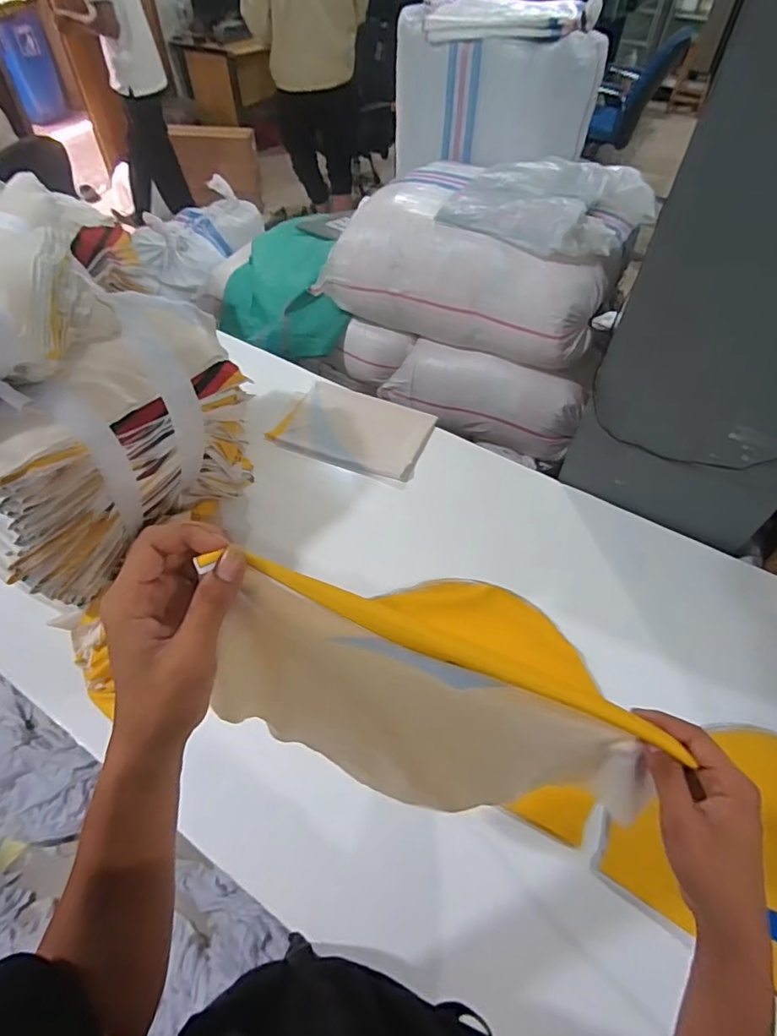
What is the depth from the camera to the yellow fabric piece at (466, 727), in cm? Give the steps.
Edges: (222, 631), (640, 808)
Actual span across the view ≈ 34.6 cm
Span in pixels = √((640 - 222)² + (808 - 631)²) = 454 px
Focal length ≈ 530 px
Distance = focal length · actual span / span in pixels = 530 · 34.6 / 454 = 40.4 cm
